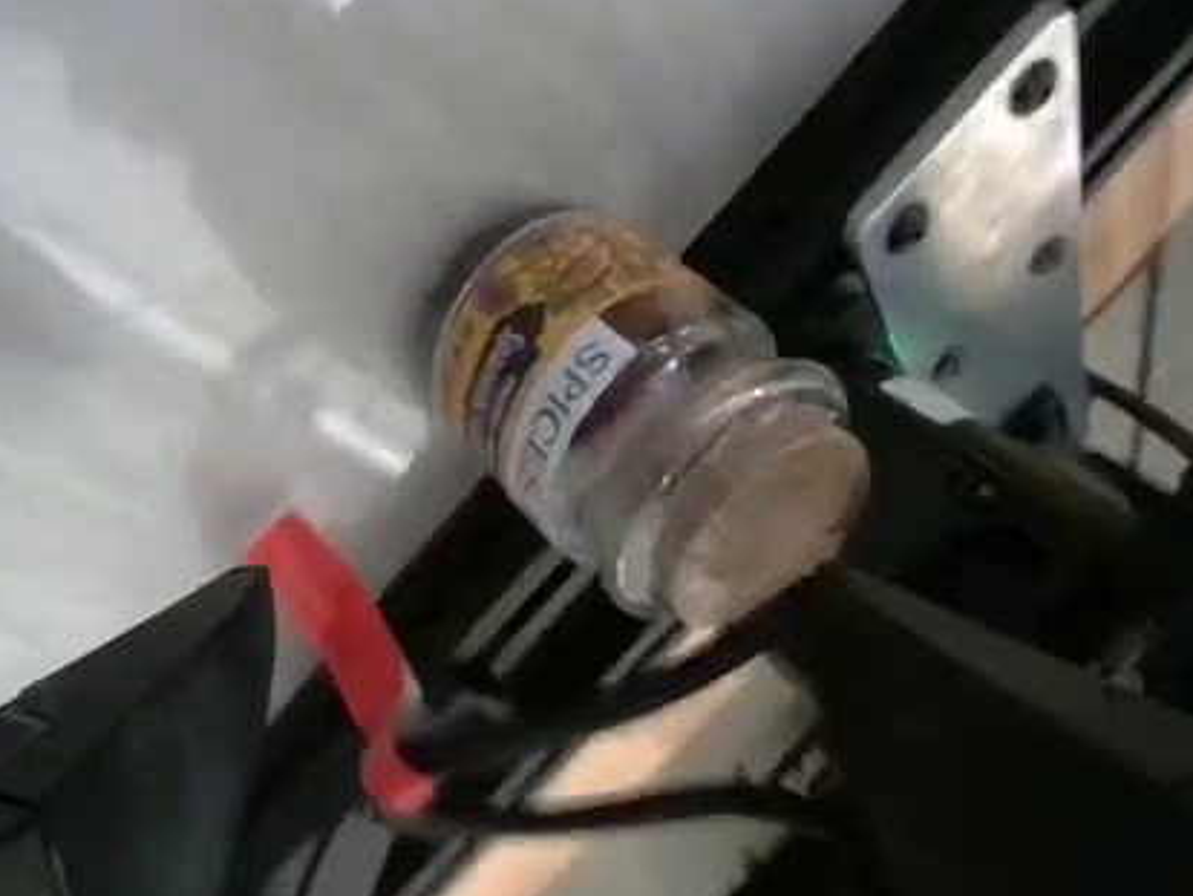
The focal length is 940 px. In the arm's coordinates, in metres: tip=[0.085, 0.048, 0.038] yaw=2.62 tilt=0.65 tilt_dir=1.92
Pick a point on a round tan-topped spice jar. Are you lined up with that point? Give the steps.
Round tan-topped spice jar: pixel (638, 407)
Spot straight below the gripper: (381, 387)
Offset right in the image ≈ 0.016 m
Offset up in the image ≈ 0.017 m (measured in the arm's xy plane; from this camera angle, the point appears below the landing spot)
Image right, in the arm's axes = (cos(yaw), sin(yaw)) = (cos(2.62), sin(2.62)) = (-0.867, 0.498)
Image up, in the arm's axes = (-sin(yaw), cos(yaw)) = (-0.498, -0.867)
Move = offset right × image right + offset up × image up = 0.016 × (-0.867, 0.498) + 0.017 × (-0.498, -0.867) = (-0.022, -0.007) m
Goal = tip + move = (0.085, 0.048) + (-0.022, -0.007) = (0.063, 0.041) m
Length of the move = √((-0.022)² + (-0.007)²) = 0.023 m
Lined up (within 0.02 m)? 0.023 ≥ 0.02, so no
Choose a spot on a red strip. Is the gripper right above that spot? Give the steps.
Red strip: pixel (338, 649)
Spot straight below the gripper: (381, 387)
Offset right in the image ≈ -0.020 m
Offset up in the image ≈ -0.024 m
Image right, in the arm's axes = (cos(yaw), sin(yaw)) = (cos(2.62), sin(2.62)) = (-0.867, 0.498)
Image up, in the arm's axes = (-sin(yaw), cos(yaw)) = (-0.498, -0.867)
Move = offset right × image right + offset up × image up = -0.020 × (-0.867, 0.498) + (-0.024) × (-0.498, -0.867) = (0.029, 0.011) m
Goal = tip + move = (0.085, 0.048) + (0.029, 0.011) = (0.114, 0.059) m
Length of the move = √(0.029² + 0.011²) = 0.031 m
Lined up (within 0.02 m)? 0.031 ≥ 0.02, so no
